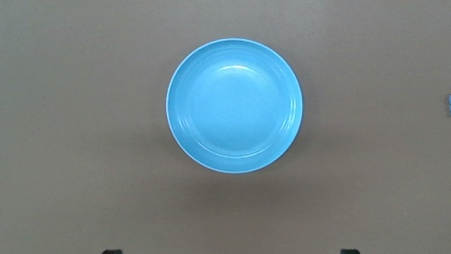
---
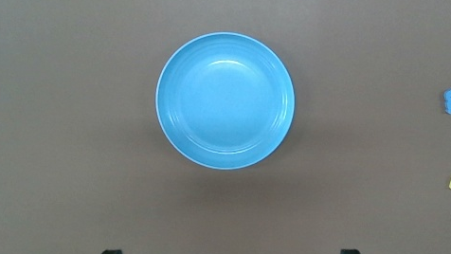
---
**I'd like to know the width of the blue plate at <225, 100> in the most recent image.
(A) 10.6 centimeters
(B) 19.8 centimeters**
B

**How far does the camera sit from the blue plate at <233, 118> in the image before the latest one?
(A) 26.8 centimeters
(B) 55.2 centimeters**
B

